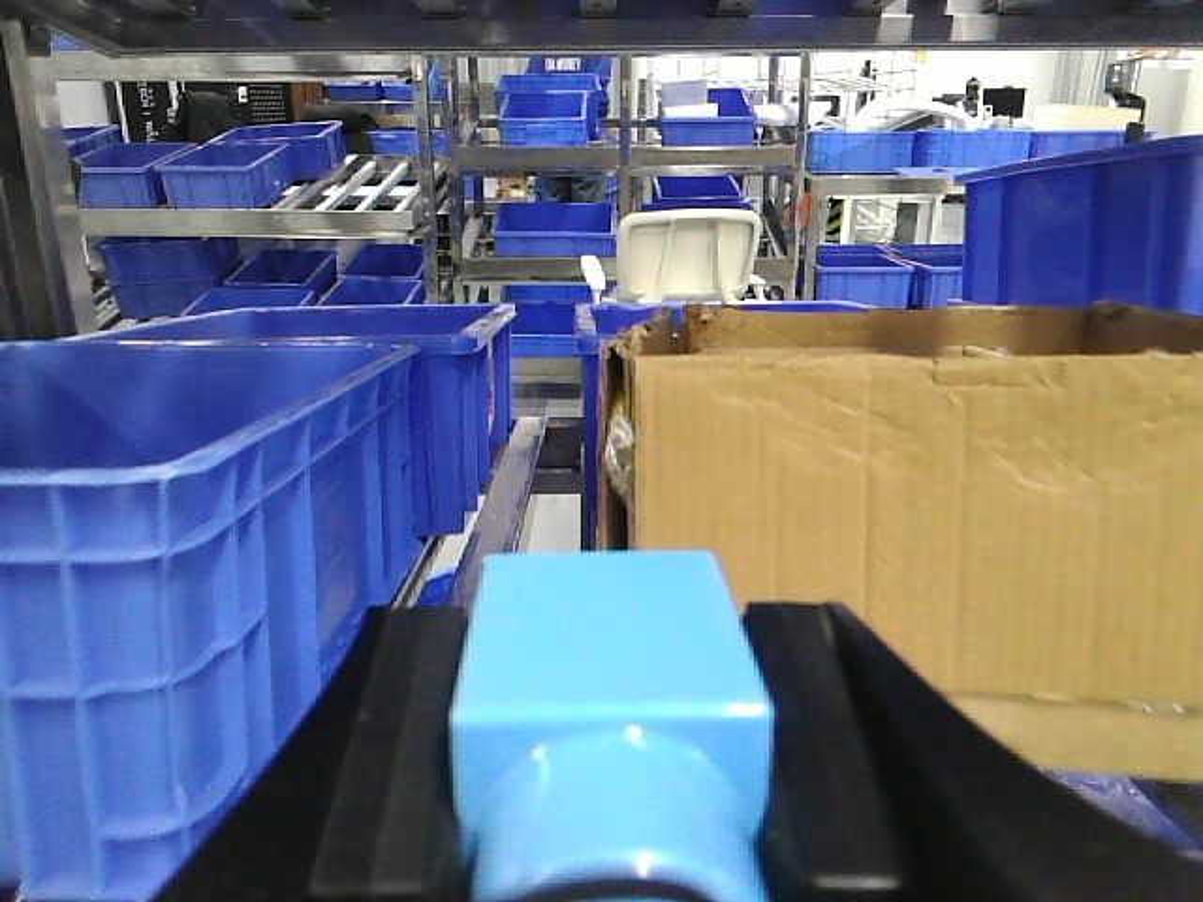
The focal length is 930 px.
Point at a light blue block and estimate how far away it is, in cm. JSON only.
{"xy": [611, 684], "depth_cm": 9.2}
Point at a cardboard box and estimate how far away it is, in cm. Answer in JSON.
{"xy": [905, 510], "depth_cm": 42.3}
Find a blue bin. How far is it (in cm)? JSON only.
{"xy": [188, 544], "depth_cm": 33.0}
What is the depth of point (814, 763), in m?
0.089
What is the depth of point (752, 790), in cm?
8.9
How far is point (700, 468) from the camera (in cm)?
42.9
